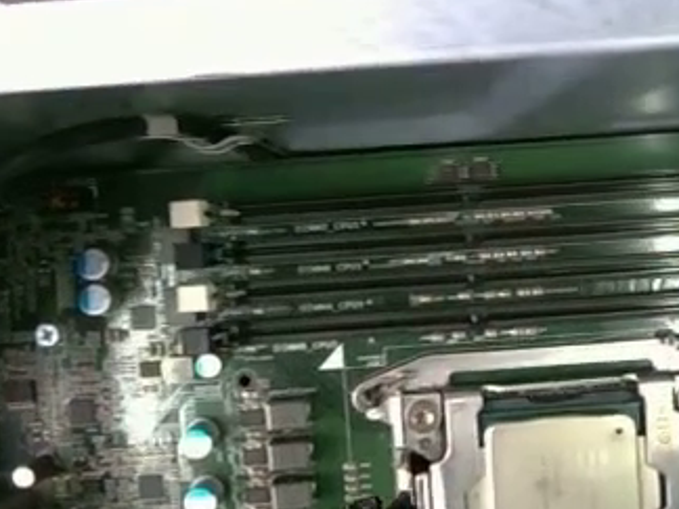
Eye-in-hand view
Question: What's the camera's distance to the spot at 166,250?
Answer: roughly 8.4 in

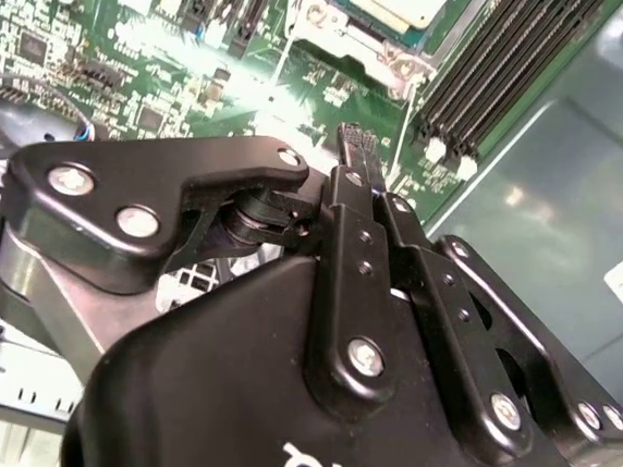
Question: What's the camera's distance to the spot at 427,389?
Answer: roughly 3.1 in

